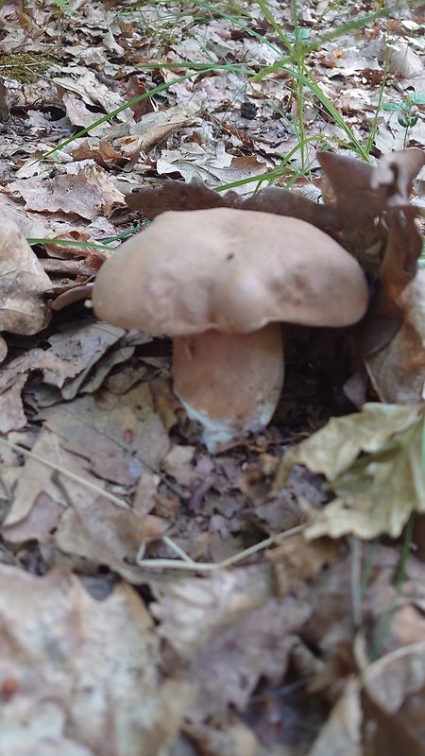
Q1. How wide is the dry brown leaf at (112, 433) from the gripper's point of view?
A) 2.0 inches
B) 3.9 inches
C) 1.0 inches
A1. A) 2.0 inches

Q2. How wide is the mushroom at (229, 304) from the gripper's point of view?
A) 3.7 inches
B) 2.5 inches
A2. A) 3.7 inches

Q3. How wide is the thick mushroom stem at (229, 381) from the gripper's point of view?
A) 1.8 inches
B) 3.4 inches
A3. A) 1.8 inches

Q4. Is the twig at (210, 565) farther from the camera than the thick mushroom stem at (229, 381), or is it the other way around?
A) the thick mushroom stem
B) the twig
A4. A) the thick mushroom stem

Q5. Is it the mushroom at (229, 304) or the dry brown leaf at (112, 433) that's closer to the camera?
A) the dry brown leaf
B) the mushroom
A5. B) the mushroom

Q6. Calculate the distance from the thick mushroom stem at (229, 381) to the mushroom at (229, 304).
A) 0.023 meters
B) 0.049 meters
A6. B) 0.049 meters

